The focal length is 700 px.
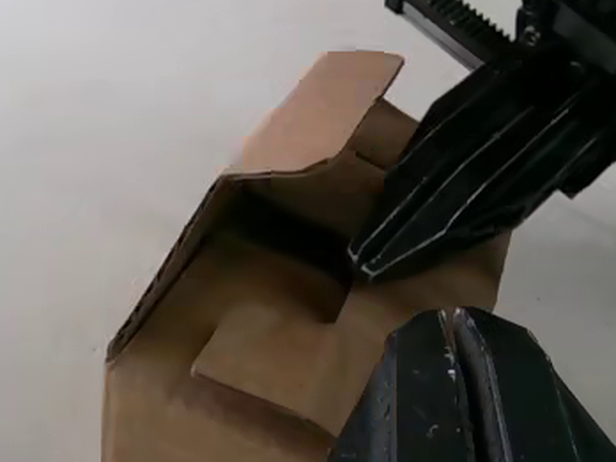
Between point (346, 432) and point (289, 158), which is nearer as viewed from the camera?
point (346, 432)

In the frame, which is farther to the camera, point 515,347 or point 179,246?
point 179,246

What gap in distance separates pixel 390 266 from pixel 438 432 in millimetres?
80

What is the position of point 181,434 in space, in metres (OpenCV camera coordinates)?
(-0.024, 0.039, 0.136)

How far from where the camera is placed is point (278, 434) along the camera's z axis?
130mm

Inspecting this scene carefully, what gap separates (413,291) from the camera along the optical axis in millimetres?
146

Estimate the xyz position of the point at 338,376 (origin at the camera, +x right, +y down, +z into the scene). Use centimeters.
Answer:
(0.6, 2.7, 13.0)

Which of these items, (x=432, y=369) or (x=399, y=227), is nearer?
(x=432, y=369)

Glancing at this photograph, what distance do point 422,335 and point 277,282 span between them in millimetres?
69

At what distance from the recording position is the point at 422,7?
0.635ft

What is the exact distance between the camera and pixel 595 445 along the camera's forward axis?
0.062 meters

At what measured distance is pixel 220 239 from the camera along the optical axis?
0.498ft

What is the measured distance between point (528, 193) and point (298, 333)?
58mm

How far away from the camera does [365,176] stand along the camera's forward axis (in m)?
0.158

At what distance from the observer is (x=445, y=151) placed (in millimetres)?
149

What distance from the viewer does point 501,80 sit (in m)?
0.158

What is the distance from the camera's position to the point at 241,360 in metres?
0.131

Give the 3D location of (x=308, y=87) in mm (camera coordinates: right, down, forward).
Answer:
(0, -29, 144)

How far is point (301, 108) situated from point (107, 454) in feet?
0.268

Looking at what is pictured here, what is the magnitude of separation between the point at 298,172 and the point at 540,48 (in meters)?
0.074

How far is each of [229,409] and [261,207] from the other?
0.047 metres
